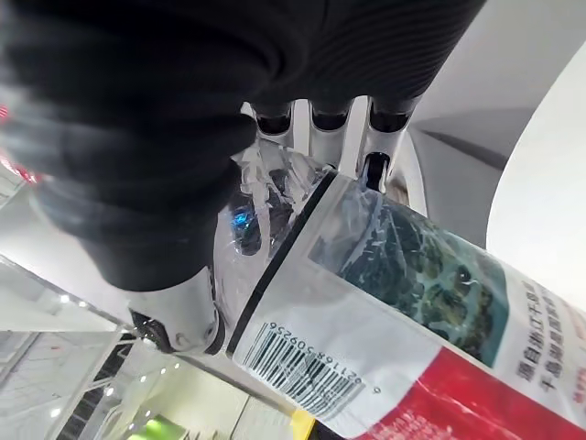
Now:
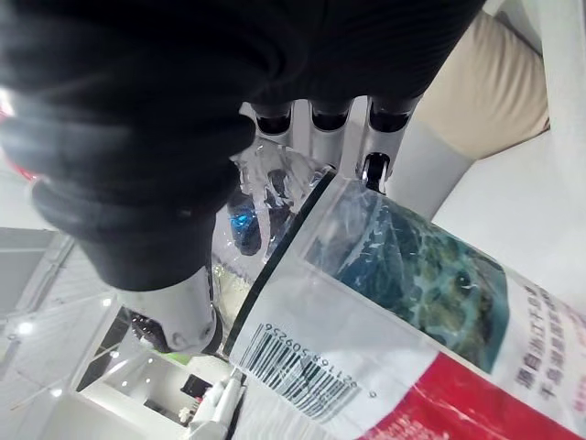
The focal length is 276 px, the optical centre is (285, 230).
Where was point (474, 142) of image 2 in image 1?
hidden
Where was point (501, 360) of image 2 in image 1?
moved
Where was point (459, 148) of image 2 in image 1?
hidden
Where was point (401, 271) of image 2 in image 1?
moved
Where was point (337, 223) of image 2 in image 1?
moved
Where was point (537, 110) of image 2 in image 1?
hidden
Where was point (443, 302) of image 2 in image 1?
moved
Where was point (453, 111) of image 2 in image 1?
hidden
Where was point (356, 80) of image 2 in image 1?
on the gripper
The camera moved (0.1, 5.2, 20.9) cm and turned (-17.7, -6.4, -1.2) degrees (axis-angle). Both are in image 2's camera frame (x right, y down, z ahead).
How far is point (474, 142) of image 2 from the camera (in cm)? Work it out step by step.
Same point in image 1: hidden, so can't triangulate
Estimated depth ≈ 71.7 cm
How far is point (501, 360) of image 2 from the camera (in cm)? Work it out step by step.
Same point in image 1: it moved, so can't triangulate
Estimated depth ≈ 7.8 cm
